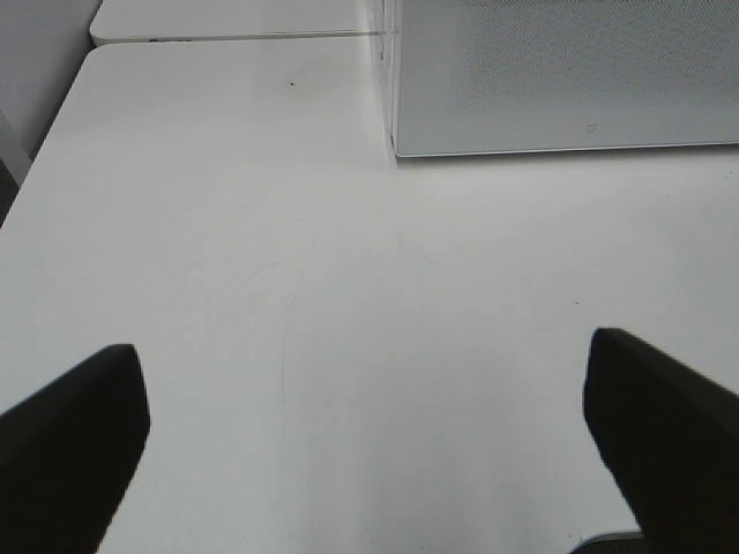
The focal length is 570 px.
Would the surface at (560, 289) be farther from the viewpoint than the surface at (72, 515)? Answer yes or no.
yes
How far apart, point to point, are the surface at (655, 274) and the surface at (560, 289)? Use a full sentence.
The 3D distance between the surface at (655, 274) and the surface at (560, 289) comes to 8.0 cm.
Estimate the distance that separates the surface at (661, 211) and the surface at (580, 129). Use a full sentence.
A straight line from the surface at (661, 211) to the surface at (580, 129) would be 10.3 cm long.
